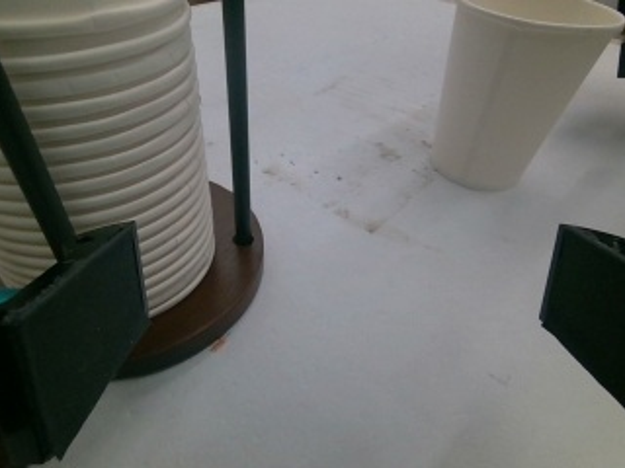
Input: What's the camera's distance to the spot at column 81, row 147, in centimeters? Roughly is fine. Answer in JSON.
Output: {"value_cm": 10}
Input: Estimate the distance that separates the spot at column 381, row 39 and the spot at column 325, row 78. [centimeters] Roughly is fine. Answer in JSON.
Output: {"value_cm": 13}
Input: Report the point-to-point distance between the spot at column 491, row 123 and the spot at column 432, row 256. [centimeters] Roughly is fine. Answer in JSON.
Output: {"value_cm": 8}
